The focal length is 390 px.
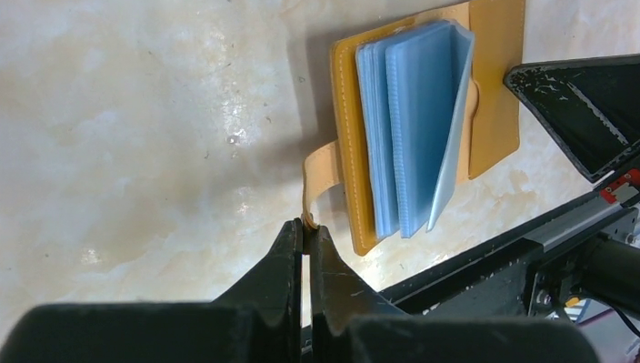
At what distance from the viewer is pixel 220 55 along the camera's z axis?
148 millimetres

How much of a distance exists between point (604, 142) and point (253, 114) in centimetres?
17.8

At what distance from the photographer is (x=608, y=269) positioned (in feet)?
1.214

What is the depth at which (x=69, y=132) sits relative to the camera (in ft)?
0.418

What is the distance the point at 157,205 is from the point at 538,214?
0.309 meters

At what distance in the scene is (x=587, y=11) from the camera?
283 millimetres

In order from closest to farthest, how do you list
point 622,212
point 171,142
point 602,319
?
1. point 171,142
2. point 622,212
3. point 602,319

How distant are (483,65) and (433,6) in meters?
0.047

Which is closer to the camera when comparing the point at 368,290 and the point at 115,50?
the point at 368,290

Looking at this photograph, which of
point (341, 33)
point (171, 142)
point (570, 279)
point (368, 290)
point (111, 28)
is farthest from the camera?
point (570, 279)

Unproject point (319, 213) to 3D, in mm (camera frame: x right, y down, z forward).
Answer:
(-1, 16, 199)

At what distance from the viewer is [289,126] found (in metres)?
0.174

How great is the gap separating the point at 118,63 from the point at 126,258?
0.074m

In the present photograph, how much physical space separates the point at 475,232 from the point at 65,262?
25.3 centimetres

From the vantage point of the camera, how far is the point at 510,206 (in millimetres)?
304

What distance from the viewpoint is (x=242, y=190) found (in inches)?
6.73

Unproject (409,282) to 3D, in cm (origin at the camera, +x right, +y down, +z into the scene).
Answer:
(6.0, 6.8, 26.6)

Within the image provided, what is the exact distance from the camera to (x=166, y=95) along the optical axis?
0.142m

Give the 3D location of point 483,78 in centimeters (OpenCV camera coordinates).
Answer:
(9.2, -5.8, 22.6)

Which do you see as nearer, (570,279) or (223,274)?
(223,274)

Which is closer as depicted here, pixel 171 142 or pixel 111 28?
pixel 111 28

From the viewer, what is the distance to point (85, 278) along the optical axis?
0.472 feet

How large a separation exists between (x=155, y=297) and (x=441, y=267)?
19.8cm
